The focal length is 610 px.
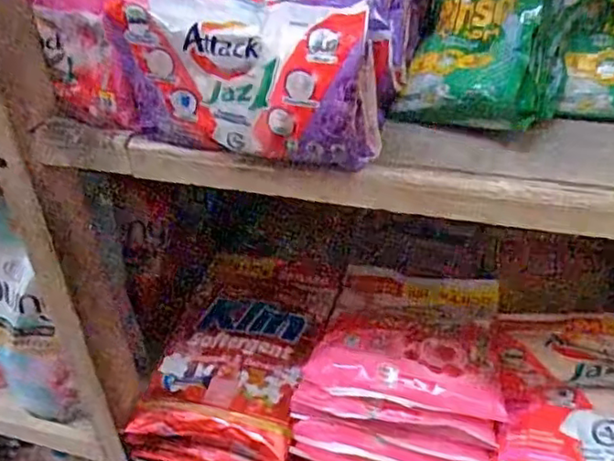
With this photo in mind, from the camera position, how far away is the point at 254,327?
0.61m

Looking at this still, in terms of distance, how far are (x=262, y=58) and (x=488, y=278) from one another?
1.456 feet

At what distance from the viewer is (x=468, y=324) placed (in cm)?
58.5

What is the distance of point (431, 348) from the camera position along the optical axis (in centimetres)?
51.1

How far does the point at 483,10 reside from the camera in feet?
1.25

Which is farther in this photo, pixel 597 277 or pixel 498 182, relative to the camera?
pixel 597 277

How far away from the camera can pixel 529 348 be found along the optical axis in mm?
559

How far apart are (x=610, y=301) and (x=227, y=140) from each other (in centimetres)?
45.0

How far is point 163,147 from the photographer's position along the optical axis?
37.7cm

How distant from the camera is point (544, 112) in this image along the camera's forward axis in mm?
370

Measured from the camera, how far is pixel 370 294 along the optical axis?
2.137 feet

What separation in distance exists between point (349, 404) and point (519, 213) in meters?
0.23

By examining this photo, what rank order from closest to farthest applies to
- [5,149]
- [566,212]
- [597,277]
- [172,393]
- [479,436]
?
1. [566,212]
2. [5,149]
3. [479,436]
4. [172,393]
5. [597,277]

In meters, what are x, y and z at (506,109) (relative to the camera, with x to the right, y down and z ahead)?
(0.112, -0.068, 0.340)

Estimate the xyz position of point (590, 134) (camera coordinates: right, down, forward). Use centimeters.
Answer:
(17.1, -5.8, 36.4)

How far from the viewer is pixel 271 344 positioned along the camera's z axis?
587 millimetres

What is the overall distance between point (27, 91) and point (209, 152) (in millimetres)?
137

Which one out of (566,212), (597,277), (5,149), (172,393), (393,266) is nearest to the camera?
(566,212)

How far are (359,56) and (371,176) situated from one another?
0.224 ft

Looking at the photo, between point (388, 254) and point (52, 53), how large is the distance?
417mm

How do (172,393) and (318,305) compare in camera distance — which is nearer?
(172,393)

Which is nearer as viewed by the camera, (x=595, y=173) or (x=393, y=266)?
(x=595, y=173)

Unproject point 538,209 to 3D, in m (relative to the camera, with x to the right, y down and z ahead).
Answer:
(0.119, -0.011, 0.311)
